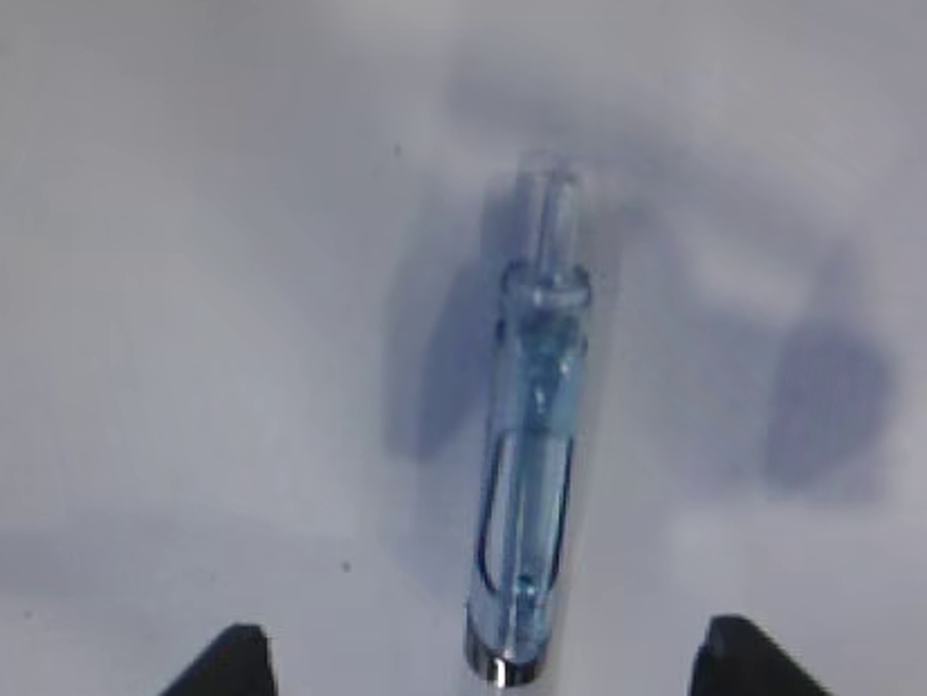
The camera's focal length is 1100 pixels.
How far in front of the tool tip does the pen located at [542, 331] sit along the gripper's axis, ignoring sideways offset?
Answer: 2.4 cm or so.
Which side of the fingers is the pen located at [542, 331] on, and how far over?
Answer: From here, 0.9 cm right.
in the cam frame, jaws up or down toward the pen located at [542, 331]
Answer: Nudge it up.
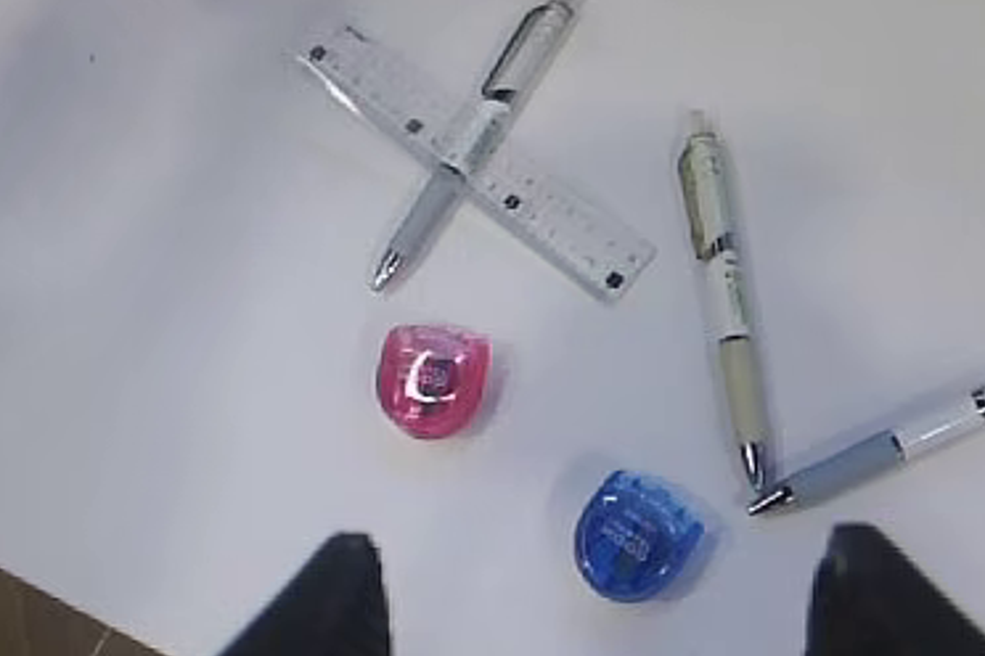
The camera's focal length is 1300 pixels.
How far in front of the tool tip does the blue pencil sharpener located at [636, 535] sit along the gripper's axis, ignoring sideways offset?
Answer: 26.0 cm or so.
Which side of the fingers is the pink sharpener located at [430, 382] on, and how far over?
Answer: From here, 5.2 cm left.
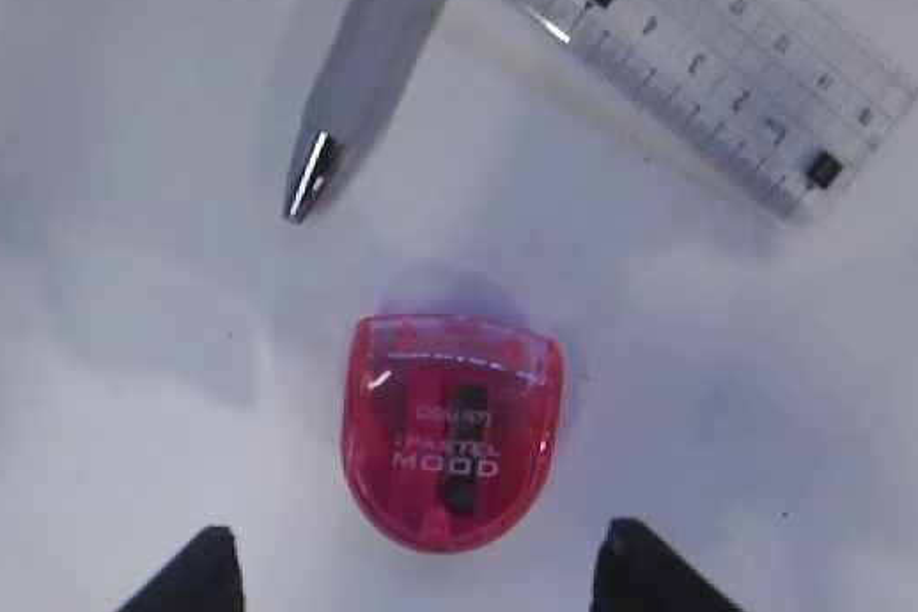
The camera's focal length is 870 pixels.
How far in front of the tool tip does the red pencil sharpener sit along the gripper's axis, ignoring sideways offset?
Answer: 3.0 cm or so.
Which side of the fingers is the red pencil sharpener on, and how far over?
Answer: From here, 0.8 cm right.
